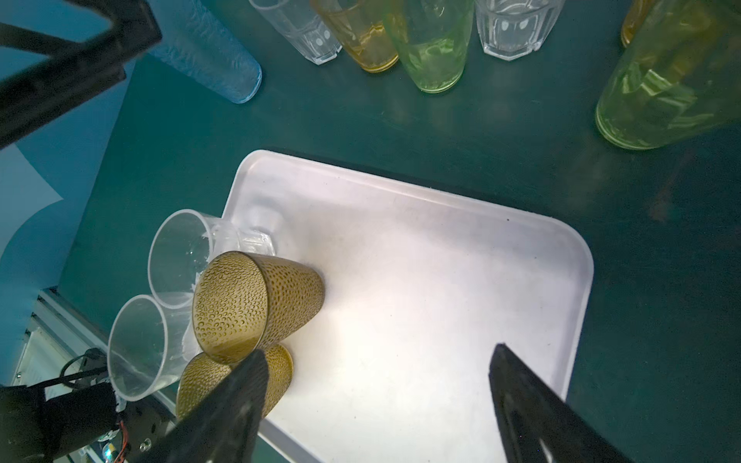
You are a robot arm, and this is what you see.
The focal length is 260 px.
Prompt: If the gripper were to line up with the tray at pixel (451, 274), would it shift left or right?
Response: right

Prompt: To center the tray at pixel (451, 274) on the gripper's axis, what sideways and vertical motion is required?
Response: right: 75 mm and down: 65 mm

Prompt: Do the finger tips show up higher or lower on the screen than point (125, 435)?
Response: higher

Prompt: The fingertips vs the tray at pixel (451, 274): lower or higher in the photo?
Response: lower

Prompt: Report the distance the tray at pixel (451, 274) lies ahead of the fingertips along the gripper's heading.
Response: 124 mm

